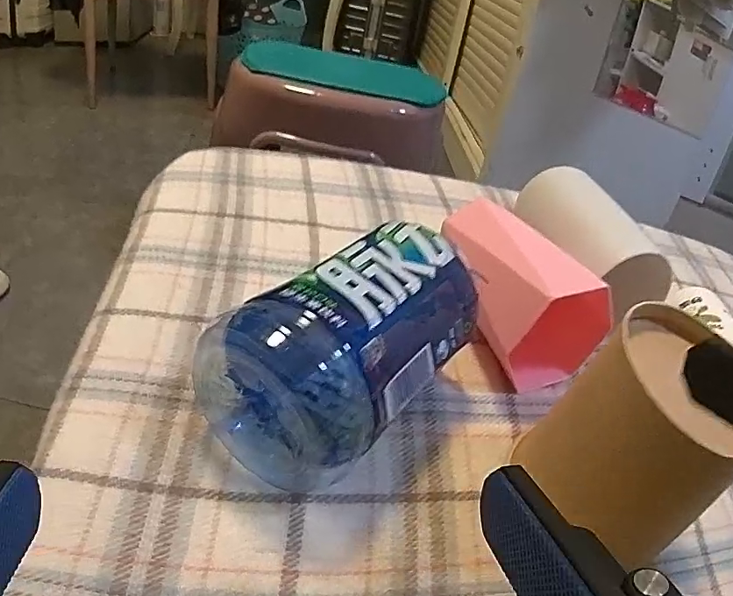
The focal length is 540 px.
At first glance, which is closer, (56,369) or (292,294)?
(292,294)

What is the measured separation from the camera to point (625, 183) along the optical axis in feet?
4.459

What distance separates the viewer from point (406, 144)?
728mm

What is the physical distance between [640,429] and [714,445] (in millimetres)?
30

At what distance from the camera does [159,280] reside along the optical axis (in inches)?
10.46

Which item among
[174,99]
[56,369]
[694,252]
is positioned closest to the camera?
[694,252]

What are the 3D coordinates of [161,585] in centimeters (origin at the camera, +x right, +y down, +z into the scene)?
(-6.5, 9.7, 15.4)

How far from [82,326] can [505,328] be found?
2.835 ft

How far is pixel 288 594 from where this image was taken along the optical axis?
16.4cm

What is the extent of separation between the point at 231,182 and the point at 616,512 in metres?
0.305

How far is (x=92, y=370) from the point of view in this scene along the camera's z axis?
0.212 m

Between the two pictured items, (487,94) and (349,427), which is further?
(487,94)

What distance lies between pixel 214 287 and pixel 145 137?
1.436 m

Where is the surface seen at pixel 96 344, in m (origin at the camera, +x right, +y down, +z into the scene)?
(-0.122, 0.021, 0.223)

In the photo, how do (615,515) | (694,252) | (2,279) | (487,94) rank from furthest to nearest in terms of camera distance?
1. (487,94)
2. (2,279)
3. (694,252)
4. (615,515)

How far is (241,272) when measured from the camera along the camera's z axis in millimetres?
287

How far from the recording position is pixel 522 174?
1.354 metres

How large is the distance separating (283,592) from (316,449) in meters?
0.052

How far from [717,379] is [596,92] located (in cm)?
128.9

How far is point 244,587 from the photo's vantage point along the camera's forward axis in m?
0.162

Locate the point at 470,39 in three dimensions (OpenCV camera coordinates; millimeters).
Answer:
(410, -924, 1775)

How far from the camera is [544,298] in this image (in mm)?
233
